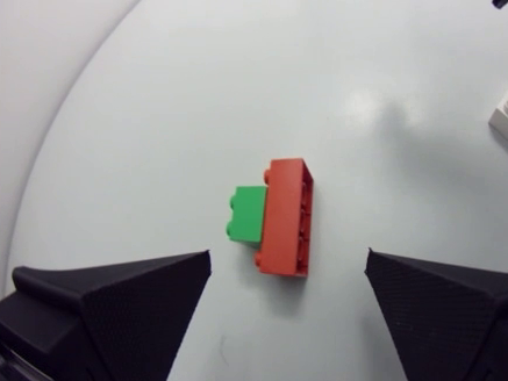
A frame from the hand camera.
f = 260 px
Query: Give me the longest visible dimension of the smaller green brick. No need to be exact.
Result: 3 centimeters
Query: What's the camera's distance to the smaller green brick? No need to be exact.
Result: 15 centimeters
